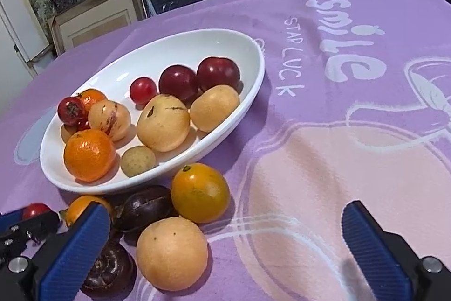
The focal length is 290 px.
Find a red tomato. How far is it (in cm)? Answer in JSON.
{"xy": [142, 90], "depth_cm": 30.2}
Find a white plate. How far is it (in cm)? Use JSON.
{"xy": [186, 48], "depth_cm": 36.5}
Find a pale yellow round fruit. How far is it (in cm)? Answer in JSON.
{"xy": [171, 248], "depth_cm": 14.7}
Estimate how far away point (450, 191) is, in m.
0.140
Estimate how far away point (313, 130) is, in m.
0.221
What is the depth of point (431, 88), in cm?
21.2
